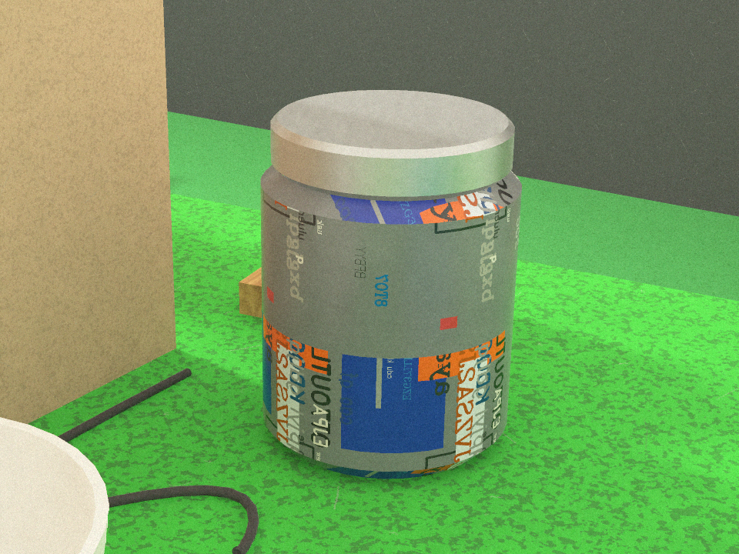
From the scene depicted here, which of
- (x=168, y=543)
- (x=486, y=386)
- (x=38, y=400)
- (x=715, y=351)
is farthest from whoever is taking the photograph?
(x=715, y=351)

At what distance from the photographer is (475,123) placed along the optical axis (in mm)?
392

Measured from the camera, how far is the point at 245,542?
365 mm

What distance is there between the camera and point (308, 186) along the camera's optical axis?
0.377 meters

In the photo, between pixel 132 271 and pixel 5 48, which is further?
pixel 132 271

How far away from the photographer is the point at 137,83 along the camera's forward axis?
44.1 centimetres

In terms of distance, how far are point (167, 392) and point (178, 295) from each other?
0.087 metres

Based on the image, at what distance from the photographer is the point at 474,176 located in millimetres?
374

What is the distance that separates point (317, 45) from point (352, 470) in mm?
3618

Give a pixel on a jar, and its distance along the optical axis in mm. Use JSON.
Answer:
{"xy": [388, 280], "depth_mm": 374}

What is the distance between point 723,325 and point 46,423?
0.852 feet

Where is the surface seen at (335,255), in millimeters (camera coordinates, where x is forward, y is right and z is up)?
(375, -10, 6)

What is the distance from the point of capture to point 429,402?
0.390 meters

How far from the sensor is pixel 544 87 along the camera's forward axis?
3.602m

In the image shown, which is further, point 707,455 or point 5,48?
point 707,455

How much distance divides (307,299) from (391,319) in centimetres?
2.6

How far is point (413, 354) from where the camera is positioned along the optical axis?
38.3 cm

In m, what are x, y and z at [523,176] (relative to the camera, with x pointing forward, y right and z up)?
(3.720, 0.430, 0.282)
